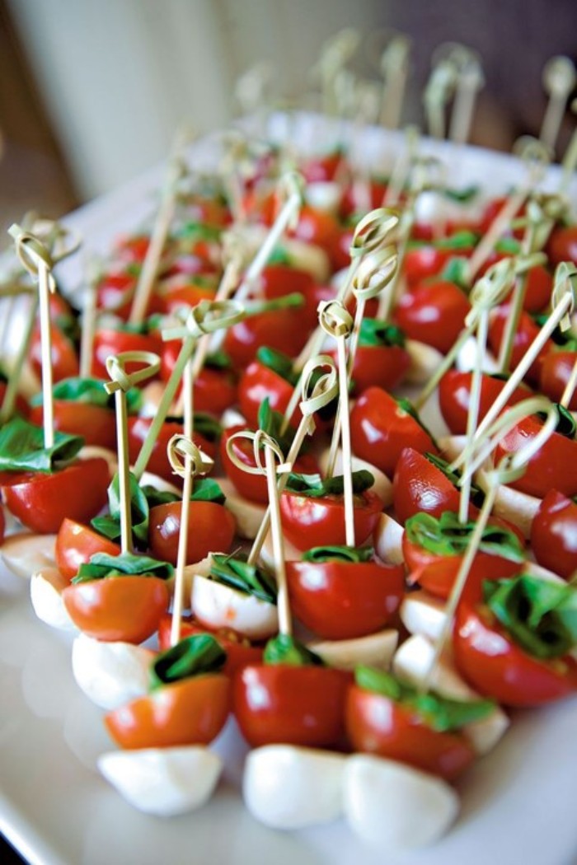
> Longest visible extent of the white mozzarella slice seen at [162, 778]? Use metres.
around 0.023 metres
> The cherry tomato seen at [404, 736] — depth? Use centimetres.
around 23.7 centimetres
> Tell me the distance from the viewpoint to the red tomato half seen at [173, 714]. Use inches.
around 9.6 inches
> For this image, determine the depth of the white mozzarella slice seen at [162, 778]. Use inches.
around 9.5 inches
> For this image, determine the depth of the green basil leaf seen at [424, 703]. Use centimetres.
around 23.8 centimetres
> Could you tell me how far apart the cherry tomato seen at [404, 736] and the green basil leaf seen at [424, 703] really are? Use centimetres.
around 0.7 centimetres
